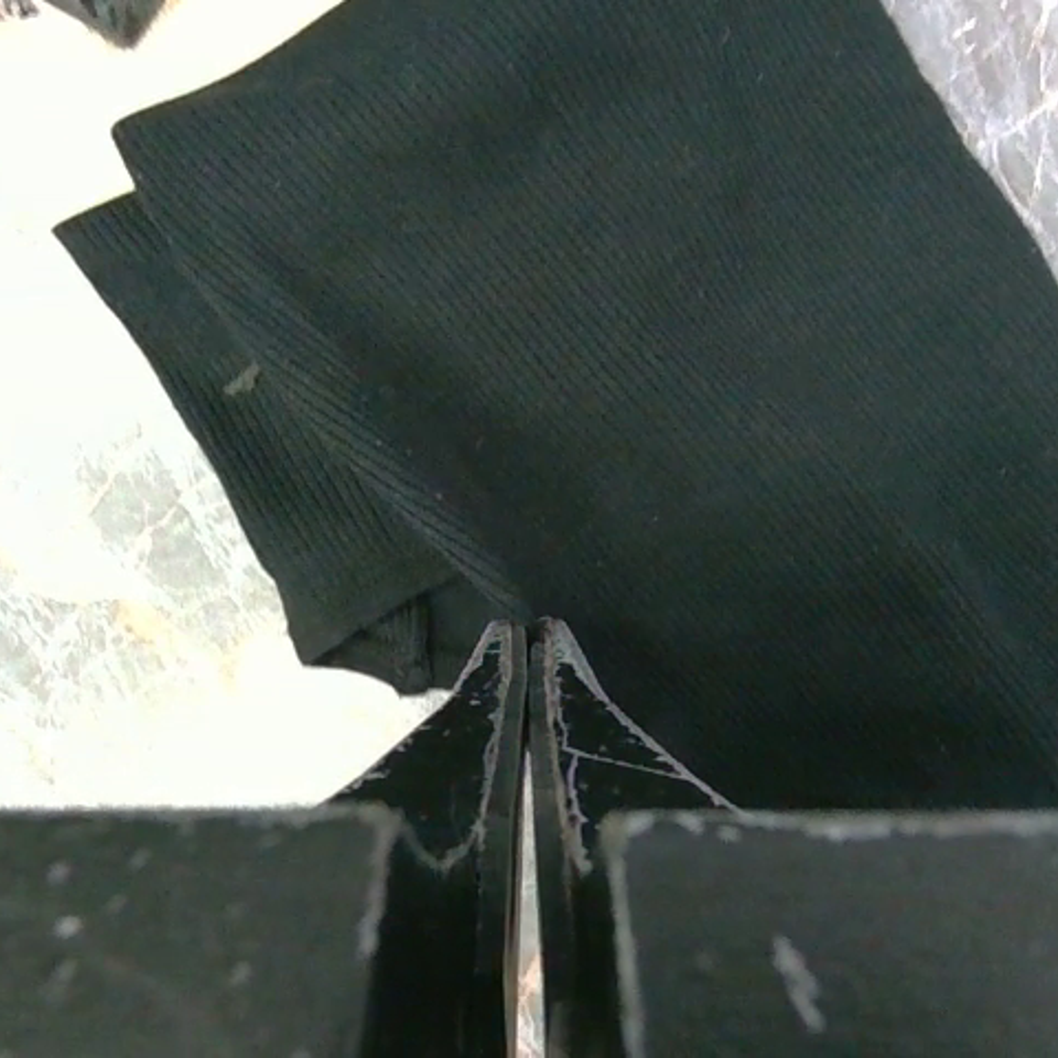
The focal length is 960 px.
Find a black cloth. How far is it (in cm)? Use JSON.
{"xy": [600, 243], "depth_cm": 16.3}
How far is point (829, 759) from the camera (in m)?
0.170
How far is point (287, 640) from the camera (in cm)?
18.3
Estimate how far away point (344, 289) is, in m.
0.161
